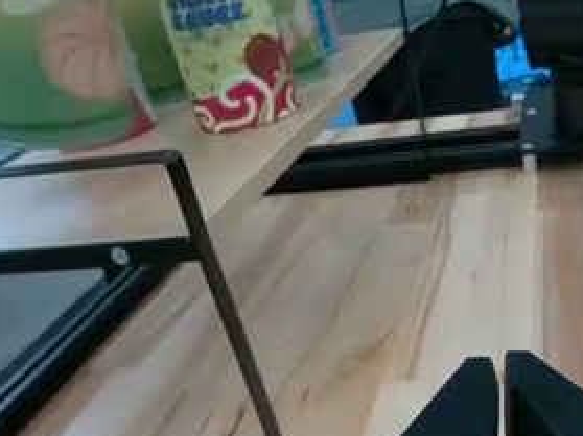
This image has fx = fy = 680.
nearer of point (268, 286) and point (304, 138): Point (304, 138).
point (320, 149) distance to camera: 76.0 cm.
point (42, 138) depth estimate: 32.9 cm.
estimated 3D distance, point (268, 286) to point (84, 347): 13.7 cm.
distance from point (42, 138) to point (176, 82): 20.6 cm.
